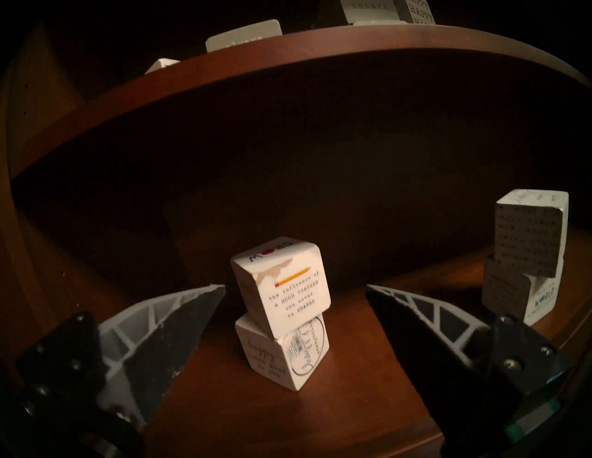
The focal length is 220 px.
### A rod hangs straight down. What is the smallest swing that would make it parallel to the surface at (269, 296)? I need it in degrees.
1

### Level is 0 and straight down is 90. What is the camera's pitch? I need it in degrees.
14

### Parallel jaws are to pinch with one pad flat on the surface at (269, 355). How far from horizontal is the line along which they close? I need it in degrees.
0

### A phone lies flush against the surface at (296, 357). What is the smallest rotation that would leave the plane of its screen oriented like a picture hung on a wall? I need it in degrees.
1

